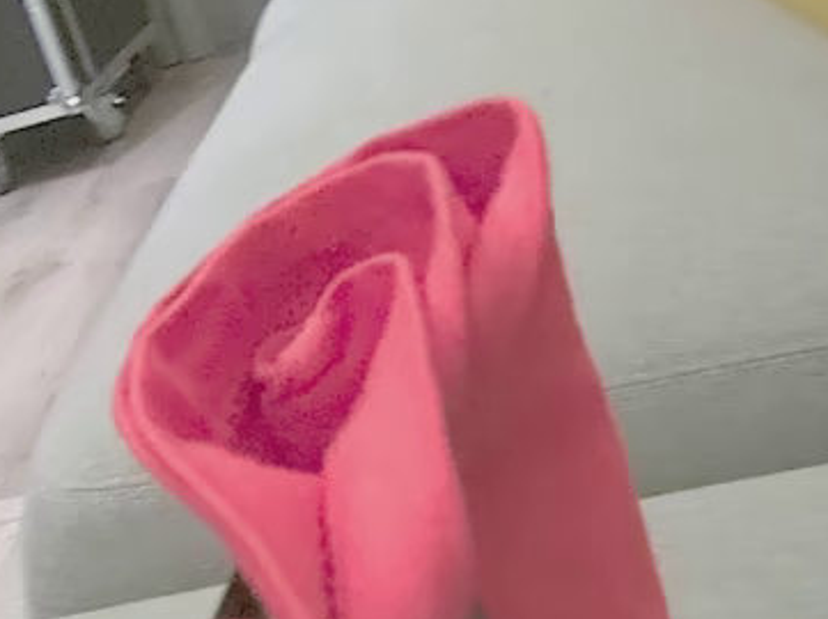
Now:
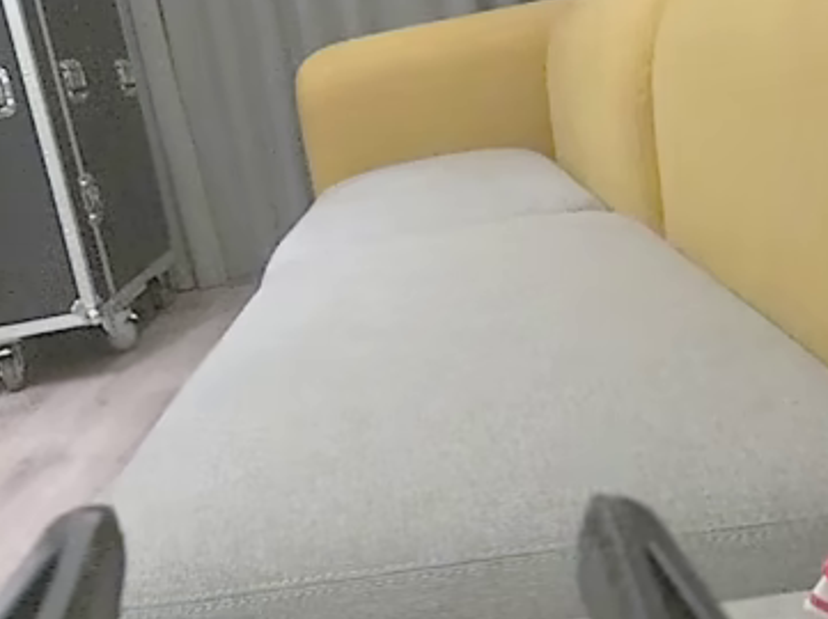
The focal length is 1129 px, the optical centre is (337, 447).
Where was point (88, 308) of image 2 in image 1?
[67, 96]
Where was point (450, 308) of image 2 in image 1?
[476, 70]
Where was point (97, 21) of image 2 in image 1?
out of view
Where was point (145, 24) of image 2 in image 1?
out of view
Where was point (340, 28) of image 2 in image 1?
out of view
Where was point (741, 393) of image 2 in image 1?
out of view
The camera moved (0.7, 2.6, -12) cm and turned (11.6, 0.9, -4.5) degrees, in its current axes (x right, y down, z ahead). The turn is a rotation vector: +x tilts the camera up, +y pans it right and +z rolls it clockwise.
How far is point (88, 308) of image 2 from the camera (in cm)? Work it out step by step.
In image 1: (67, 96)
Lens distortion: small
Without the rotation = (67, 96) rotated by (-11.6, -0.9, 4.5) degrees = (79, 314)
Shift in x = 79 − 88 = -9 px, too small to triangulate
Depth by eye ≈ 268.7 cm
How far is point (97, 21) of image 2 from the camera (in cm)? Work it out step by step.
In image 1: out of view, so can't triangulate
Depth by eye ≈ 302.9 cm
